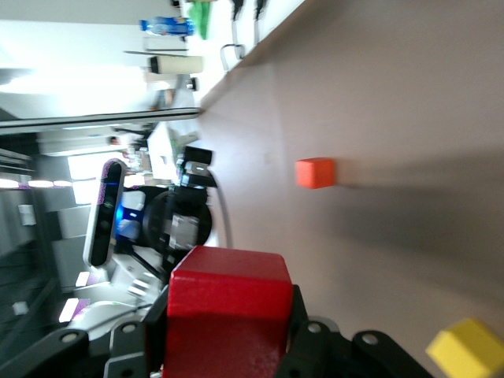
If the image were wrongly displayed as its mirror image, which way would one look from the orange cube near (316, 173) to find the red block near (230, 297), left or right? right
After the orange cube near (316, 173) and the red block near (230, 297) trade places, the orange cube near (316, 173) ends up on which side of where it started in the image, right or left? left
